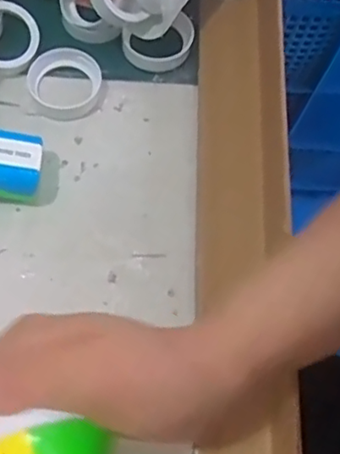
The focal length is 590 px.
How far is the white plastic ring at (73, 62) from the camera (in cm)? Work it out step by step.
Endpoints: (27, 79), (102, 79)
Real span ≈ 5.6 cm
Apparent span = 102 - 27 = 75 px
Depth = focal length · real span / apparent span = 590 · 5.6 / 75 = 44.1 cm
